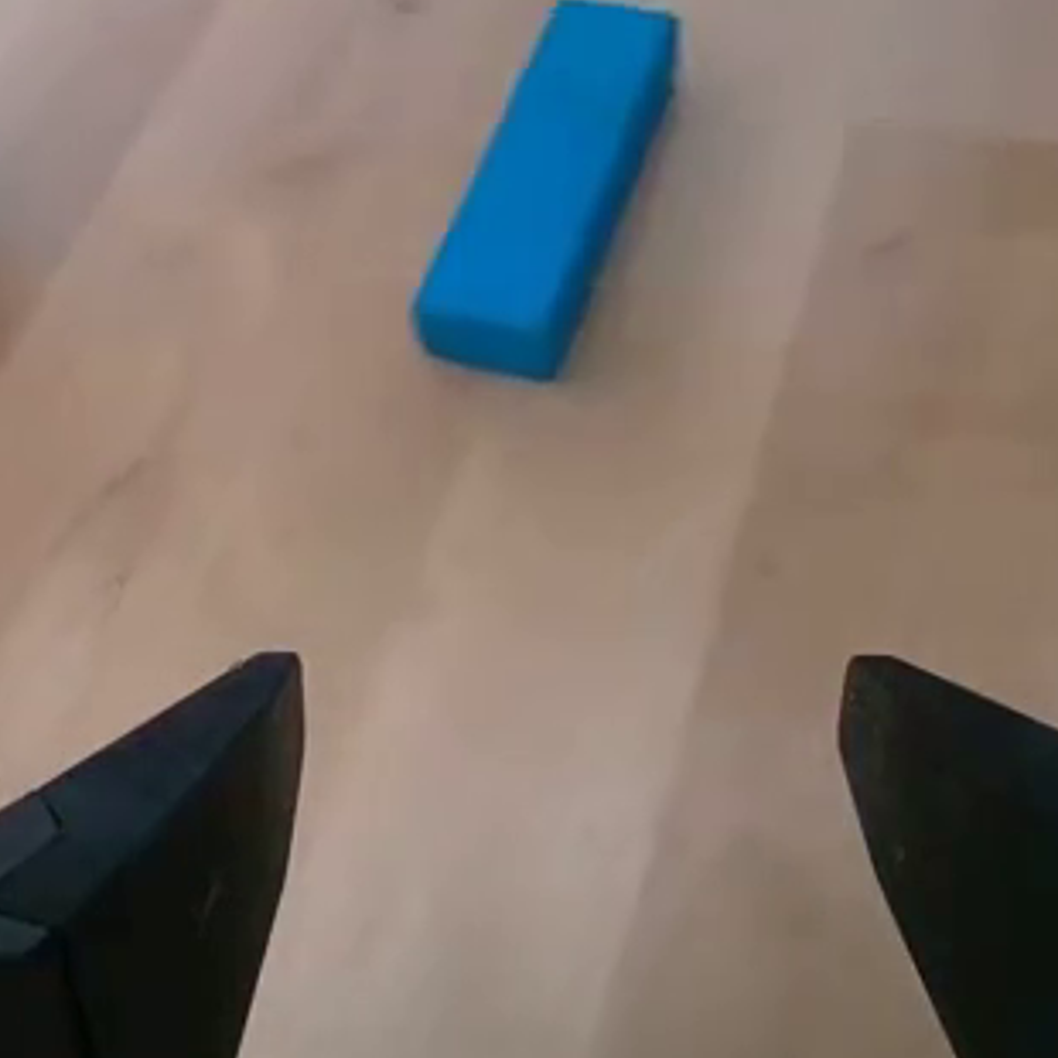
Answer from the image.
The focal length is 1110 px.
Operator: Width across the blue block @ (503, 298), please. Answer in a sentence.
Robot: The breadth of the blue block @ (503, 298) is about 2.5 cm.
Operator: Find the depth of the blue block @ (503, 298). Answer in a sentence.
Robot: In camera coordinates, the blue block @ (503, 298) has a depth of 18.1 cm.
